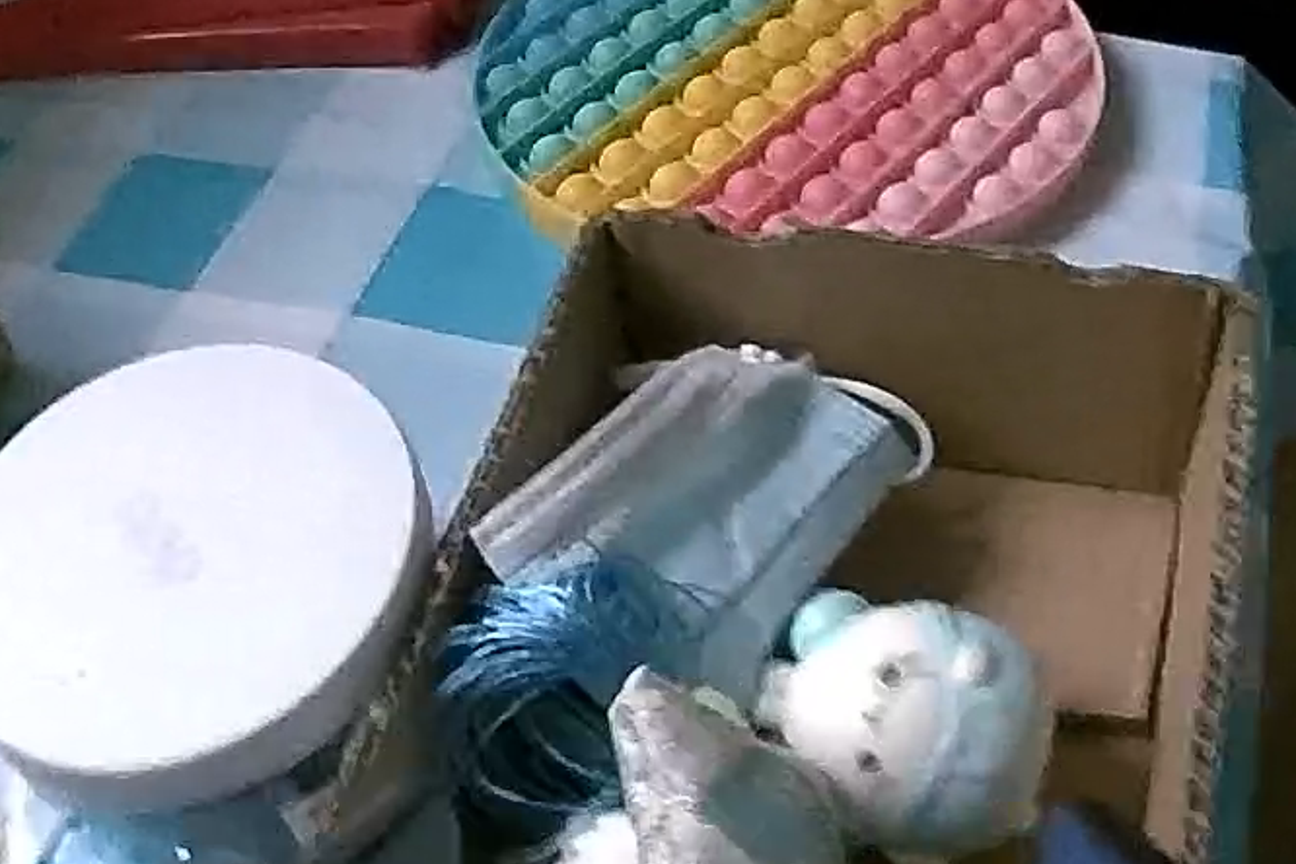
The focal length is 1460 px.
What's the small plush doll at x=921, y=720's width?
53 millimeters.
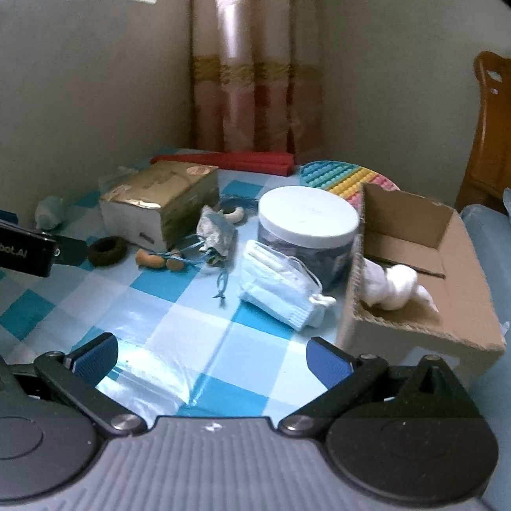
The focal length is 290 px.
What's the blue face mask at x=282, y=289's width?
49 millimeters.
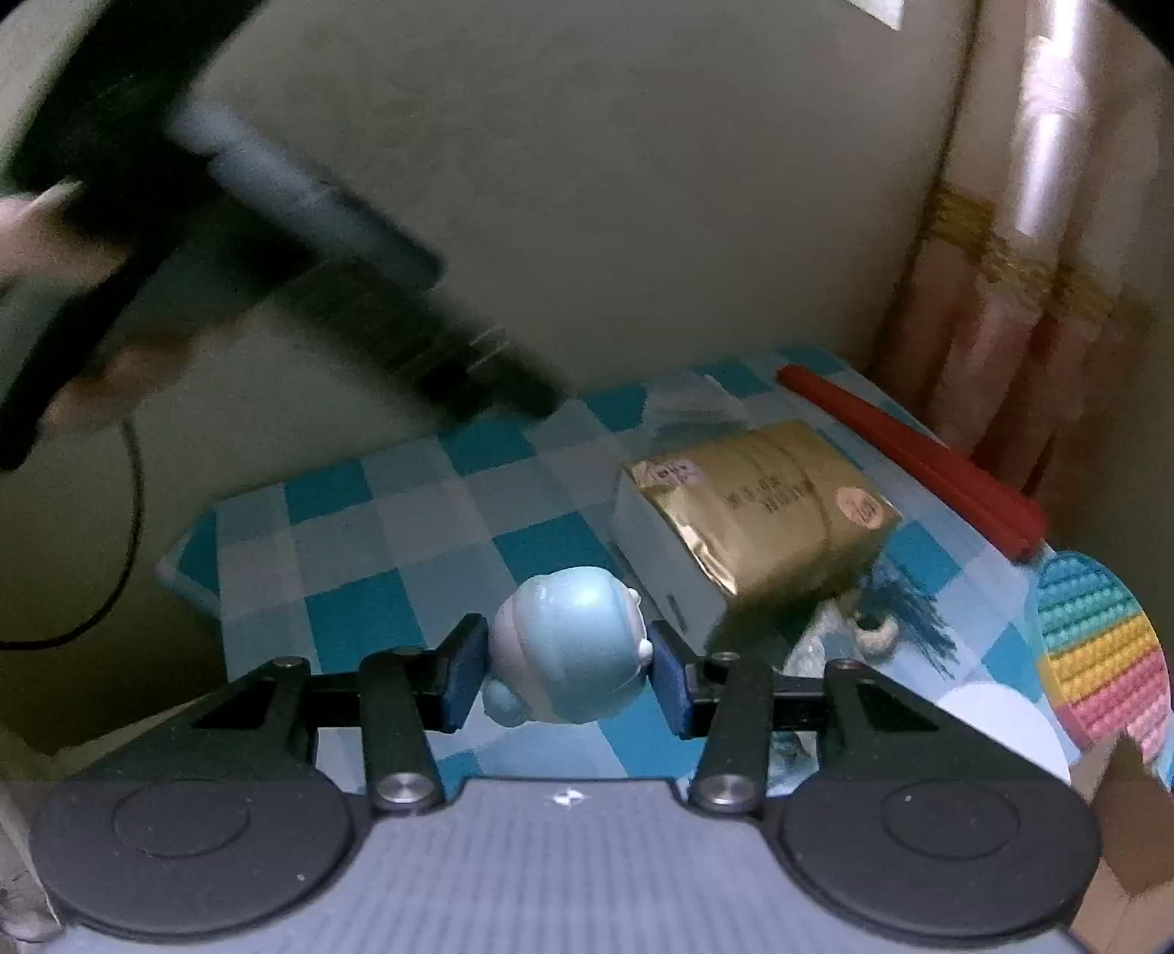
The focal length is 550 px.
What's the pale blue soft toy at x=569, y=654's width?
40 millimeters.
